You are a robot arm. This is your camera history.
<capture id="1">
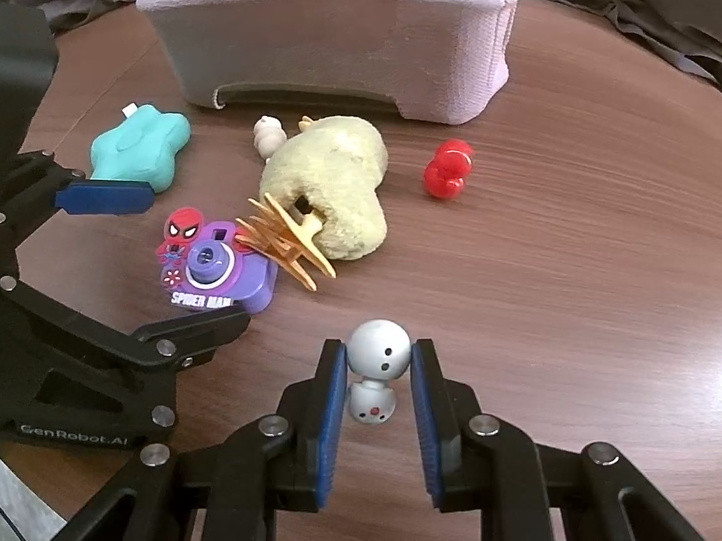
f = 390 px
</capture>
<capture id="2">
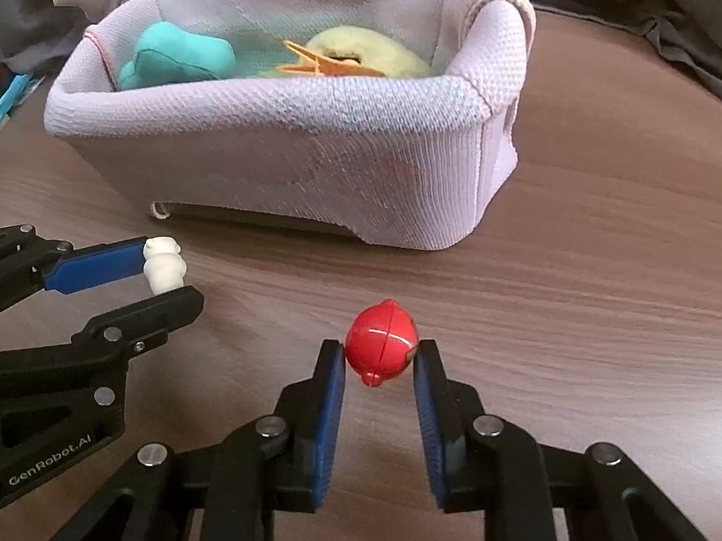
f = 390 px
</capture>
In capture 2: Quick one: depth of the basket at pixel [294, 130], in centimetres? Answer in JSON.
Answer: {"estimate_cm": 11.1}
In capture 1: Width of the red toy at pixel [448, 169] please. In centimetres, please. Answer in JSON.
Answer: {"estimate_cm": 2.0}
